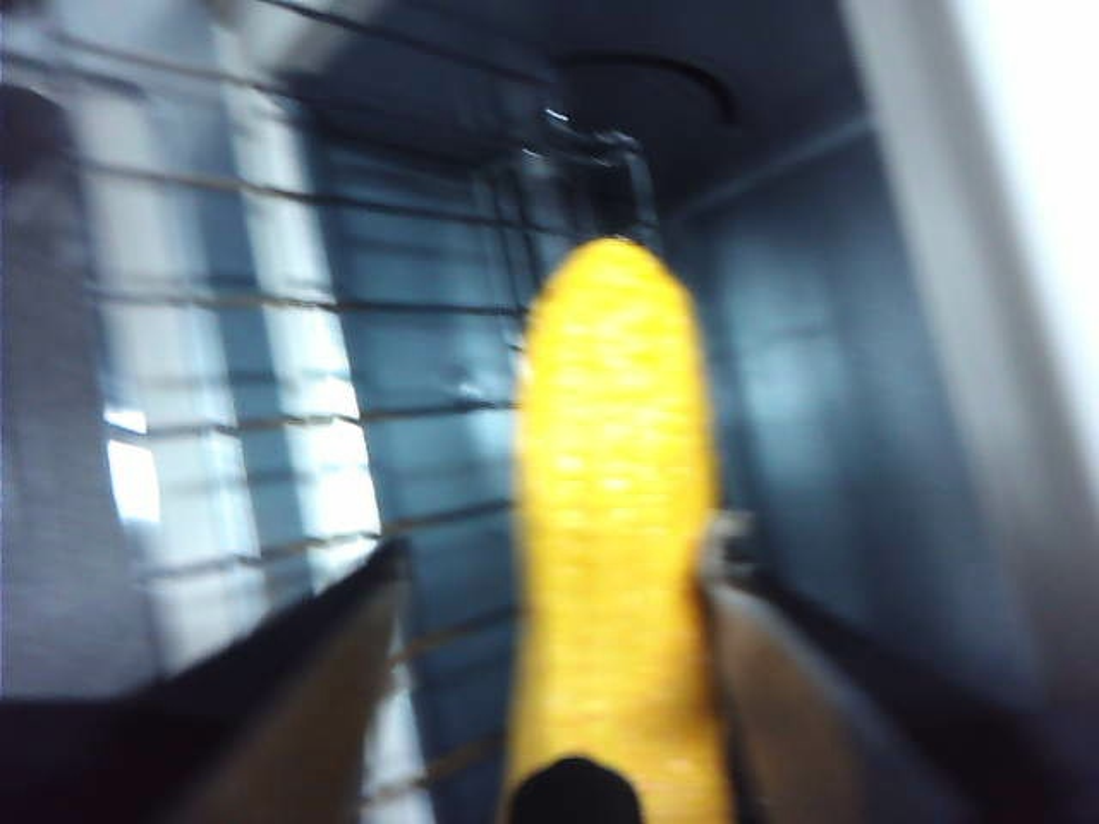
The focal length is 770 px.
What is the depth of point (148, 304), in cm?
20.7
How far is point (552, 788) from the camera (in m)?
0.123
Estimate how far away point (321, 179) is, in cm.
23.9
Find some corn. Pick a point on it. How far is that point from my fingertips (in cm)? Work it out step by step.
Where the fingertips would meet: pixel (562, 558), depth ≈ 13.4 cm
Corn: pixel (615, 481), depth ≈ 13.4 cm
Ahead = object depth - fingertip depth = 13.4 - 13.4 = 0.0 cm
Right of the fingertips ≈ 0.9 cm
Down from the fingertips ≈ -1.3 cm
Straight-line distance = √(ahead² + right² + down²) = √(0.0² + 0.9² + (-1.3)²) = 1.6 cm
